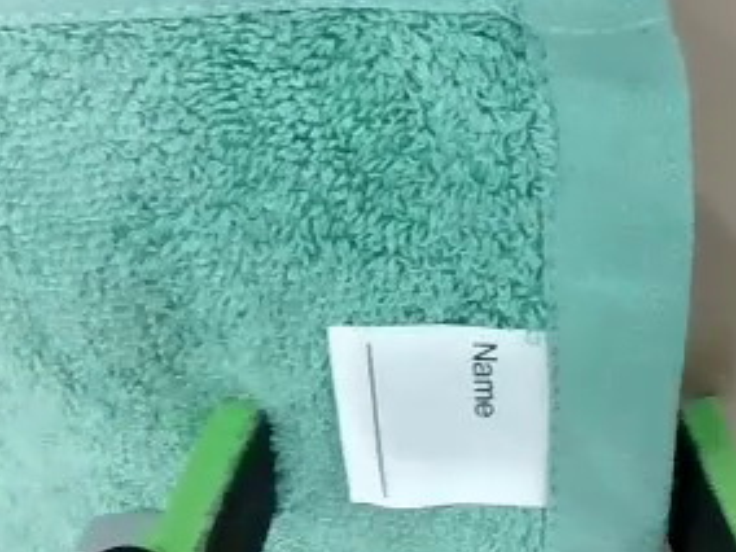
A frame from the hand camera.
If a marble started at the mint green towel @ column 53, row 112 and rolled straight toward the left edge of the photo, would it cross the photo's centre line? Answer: No.
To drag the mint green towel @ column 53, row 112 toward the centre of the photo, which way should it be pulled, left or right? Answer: Right.
